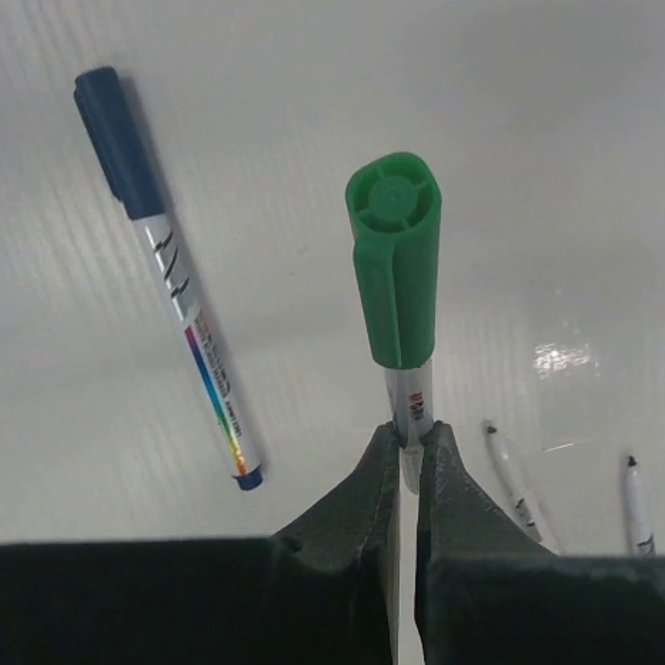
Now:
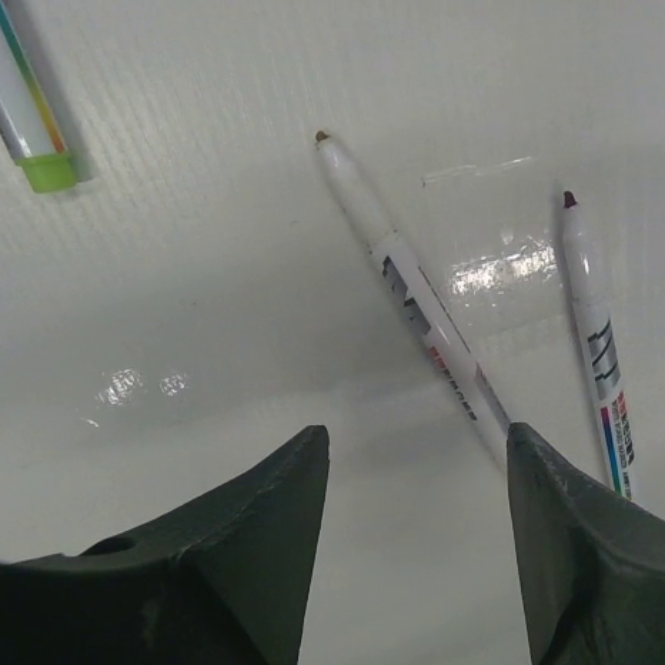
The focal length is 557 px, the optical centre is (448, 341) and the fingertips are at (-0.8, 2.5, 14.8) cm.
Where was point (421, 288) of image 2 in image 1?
[538, 516]
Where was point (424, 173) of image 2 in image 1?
[547, 449]
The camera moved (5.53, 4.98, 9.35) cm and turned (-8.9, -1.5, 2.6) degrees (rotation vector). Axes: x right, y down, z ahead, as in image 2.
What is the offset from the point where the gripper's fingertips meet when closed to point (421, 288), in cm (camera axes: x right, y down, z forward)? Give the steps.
Match in image 1: (538, 516)
Lens distortion: small
Corrected for the turn = (538, 516) rotated by (8.9, 1.5, -2.6) degrees = (555, 421)
Shift in x = 555 - 421 = 134 px
Pixels from centre = 555 - 448 = 107 px
Depth = (focal length × move right - pixels from centre × move ahead) / shift = (557 × 5.53 - 107 × 9.35) / 134 = (3080.21 - 1000.45) / 134 = 2079.76 / 134 = 15.5 cm
Right of the camera = (x - centre x) × depth / focal length = (421 - 448) × 15.5 / 557 = -0.8 cm
Down from the camera = (y - centre y) × depth / focal length = (288 - 341) × 15.5 / 557 = -1.5 cm
From the fingertips = (right, down, depth) - fingertips = (-0.8, -1.5, 15.5) - (-0.8, 2.5, 14.8) = (0.0, -4.0, 0.7) cm
Would the fingertips close on that exact spot? no
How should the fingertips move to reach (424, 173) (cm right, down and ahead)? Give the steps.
Match in image 1: (547, 449)
Lens distortion: small
Corrected for the turn = (547, 449) rotated by (8.9, 1.5, -2.6) degrees = (563, 357)
Shift in y = 357 - 173 = 184 px
Pixels from centre = 357 - 341 = 16 px
Depth = (focal length × move down - pixels from centre × move ahead) / shift = (557 × 4.98 - 16 × 9.35) / 184 = (2773.86 - 149.6) / 184 = 2624.26 / 184 = 14.3 cm
Right of the camera = (x - centre x) × depth / focal length = (424 - 448) × 14.3 / 557 = -0.6 cm
Down from the camera = (y - centre y) × depth / focal length = (173 - 341) × 14.3 / 557 = -4.3 cm
From the fingertips = (right, down, depth) - fingertips = (-0.6, -4.3, 14.3) - (-0.8, 2.5, 14.8) = (0.2, -6.8, -0.5) cm
Would the fingertips close on that exact spot? no
